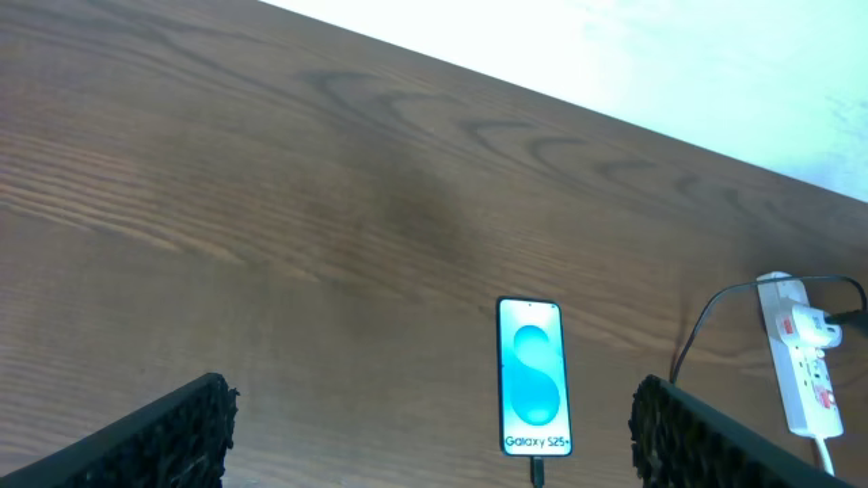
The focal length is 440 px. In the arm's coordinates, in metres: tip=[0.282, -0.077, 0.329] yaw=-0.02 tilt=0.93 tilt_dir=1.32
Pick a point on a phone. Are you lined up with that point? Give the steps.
Phone: at (535, 395)
Where the gripper would land, going straight down: (321, 438)
Error right in the picture ≈ 0.209 m
Error up in the picture ≈ 0.043 m
Picture right, in the arm's axes = (cos(yaw), sin(yaw)) = (cos(-0.02), sin(-0.02)) = (1.000, -0.020)
Picture up, in the arm's axes = (-sin(yaw), cos(yaw)) = (0.020, 1.000)
Move = error right × picture right + error up × picture up = 0.209 × (1.000, -0.020) + 0.043 × (0.020, 1.000) = (0.210, 0.039) m
New position = tip + move = (0.282, -0.077) + (0.210, 0.039) = (0.492, -0.038) m
Length of the move = √(0.210² + 0.039²) = 0.214 m
Lined up (within 0.02 m)? 0.214 ≥ 0.02, so no
